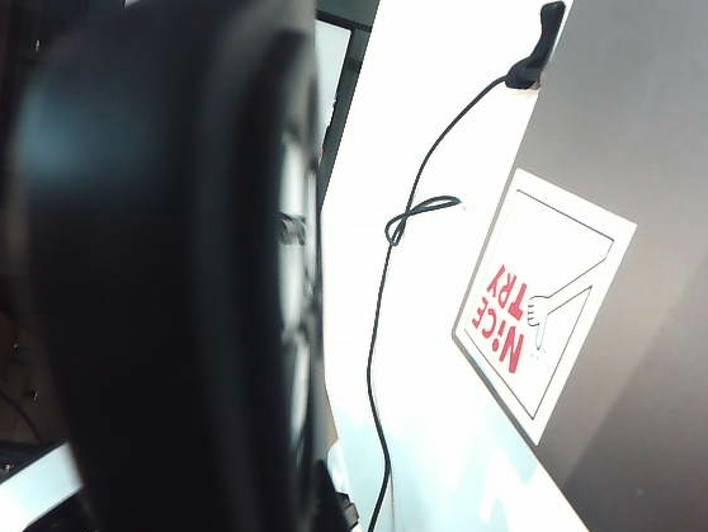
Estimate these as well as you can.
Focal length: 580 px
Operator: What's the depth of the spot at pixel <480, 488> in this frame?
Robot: 29.2 cm
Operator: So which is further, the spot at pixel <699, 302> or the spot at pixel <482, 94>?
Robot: the spot at pixel <482, 94>
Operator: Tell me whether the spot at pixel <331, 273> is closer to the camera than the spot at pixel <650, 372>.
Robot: no
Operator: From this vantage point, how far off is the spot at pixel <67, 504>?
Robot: 18.6 cm
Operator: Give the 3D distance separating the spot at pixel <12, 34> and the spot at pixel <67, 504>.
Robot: 442.8 cm
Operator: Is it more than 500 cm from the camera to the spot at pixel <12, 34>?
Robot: no
